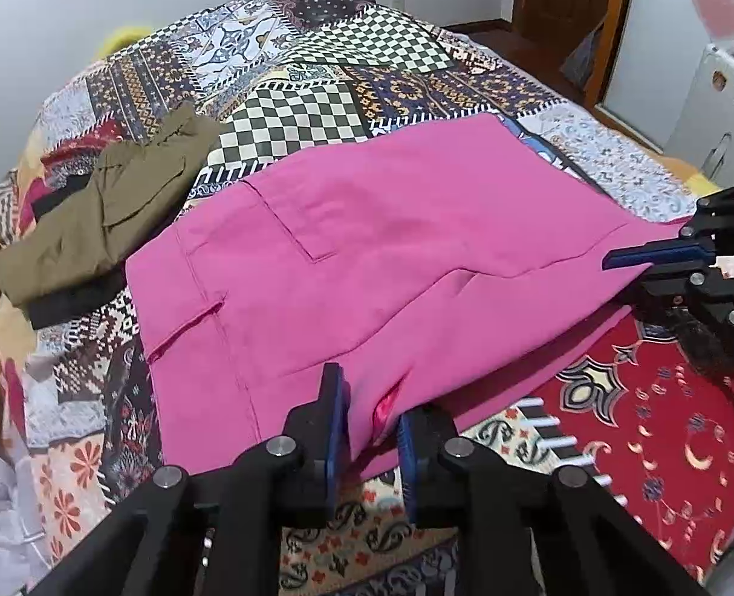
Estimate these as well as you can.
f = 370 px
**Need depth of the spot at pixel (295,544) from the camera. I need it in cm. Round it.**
11

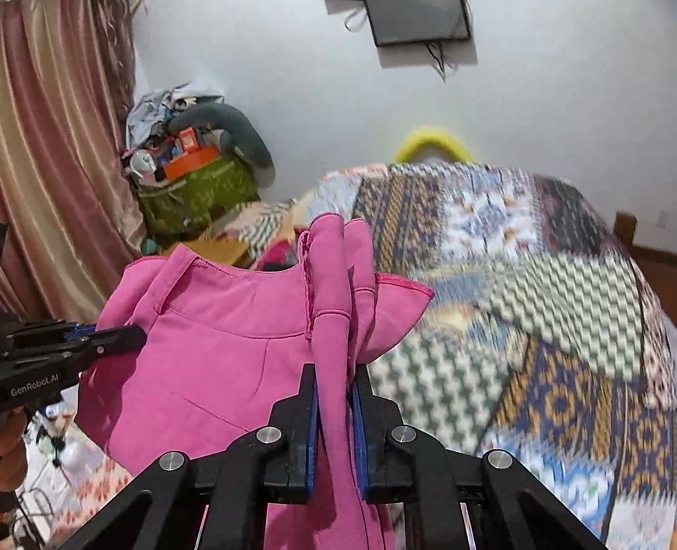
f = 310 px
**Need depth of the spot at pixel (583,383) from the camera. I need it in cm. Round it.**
26

